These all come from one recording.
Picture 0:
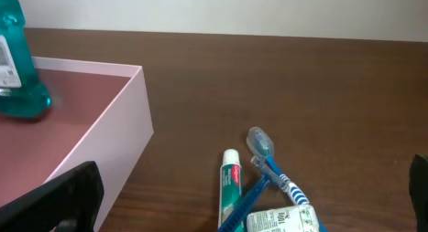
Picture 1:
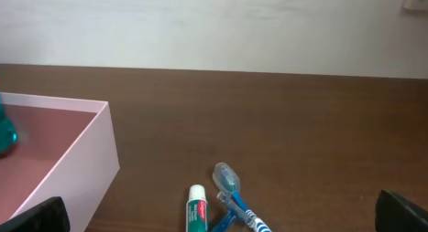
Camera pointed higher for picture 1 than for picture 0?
yes

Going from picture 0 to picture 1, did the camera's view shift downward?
no

